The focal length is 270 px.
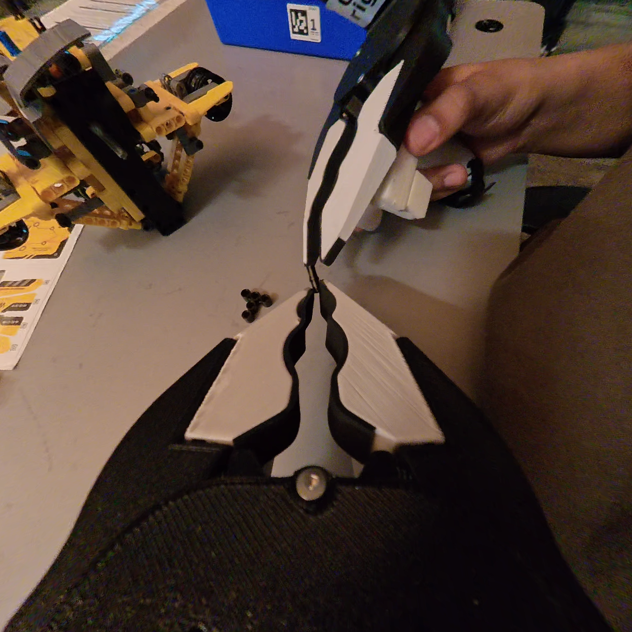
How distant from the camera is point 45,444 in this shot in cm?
17.1

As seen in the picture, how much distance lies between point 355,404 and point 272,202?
222 mm

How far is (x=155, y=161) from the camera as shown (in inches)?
9.78

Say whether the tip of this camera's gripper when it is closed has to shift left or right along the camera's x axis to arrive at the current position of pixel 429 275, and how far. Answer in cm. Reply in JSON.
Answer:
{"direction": "right", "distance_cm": 8.8}

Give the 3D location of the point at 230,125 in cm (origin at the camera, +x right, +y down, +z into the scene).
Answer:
(-9.6, -21.3, 29.6)

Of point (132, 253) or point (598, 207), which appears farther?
point (132, 253)

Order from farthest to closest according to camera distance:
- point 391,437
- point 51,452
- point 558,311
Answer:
point 51,452
point 558,311
point 391,437

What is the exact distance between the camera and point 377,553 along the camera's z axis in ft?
0.142

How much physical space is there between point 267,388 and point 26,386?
0.223m

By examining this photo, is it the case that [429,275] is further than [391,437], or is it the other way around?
[429,275]

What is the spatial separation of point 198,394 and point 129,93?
0.679 feet

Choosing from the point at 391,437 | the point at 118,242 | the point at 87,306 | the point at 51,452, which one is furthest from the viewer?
the point at 118,242

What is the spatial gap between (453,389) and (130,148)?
23.4cm

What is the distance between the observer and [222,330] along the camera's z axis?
19.7 centimetres

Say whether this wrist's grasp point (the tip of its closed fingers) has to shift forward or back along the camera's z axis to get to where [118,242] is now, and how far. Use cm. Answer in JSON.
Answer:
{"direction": "forward", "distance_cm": 8.4}

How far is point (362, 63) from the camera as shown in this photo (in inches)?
6.33

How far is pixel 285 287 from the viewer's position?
0.208 metres

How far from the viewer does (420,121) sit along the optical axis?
13.8 cm

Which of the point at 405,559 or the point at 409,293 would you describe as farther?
the point at 409,293

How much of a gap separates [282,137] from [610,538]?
0.354m

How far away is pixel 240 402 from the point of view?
7.3 centimetres

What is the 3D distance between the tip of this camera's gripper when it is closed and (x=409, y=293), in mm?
84

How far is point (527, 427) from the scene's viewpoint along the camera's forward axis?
129 millimetres

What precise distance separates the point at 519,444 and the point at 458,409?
0.303ft

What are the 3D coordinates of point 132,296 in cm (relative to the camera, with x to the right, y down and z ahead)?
(-14.7, -1.6, 21.3)

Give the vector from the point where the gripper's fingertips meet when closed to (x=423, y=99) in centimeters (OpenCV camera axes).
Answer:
(7.0, -12.6, 1.9)

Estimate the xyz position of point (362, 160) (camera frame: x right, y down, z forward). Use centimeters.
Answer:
(2.3, -7.7, 13.1)
